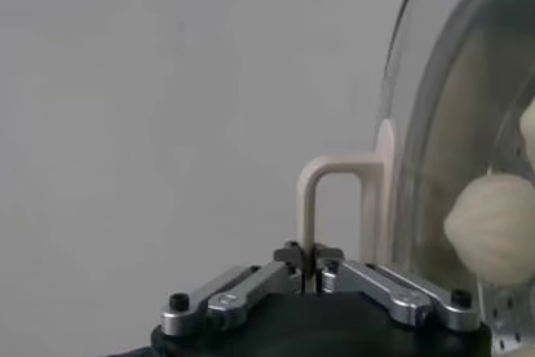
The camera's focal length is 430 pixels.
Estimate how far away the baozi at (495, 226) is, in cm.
28.9
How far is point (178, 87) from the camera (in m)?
0.524
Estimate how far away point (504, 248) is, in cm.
27.0
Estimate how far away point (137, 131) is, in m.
0.533
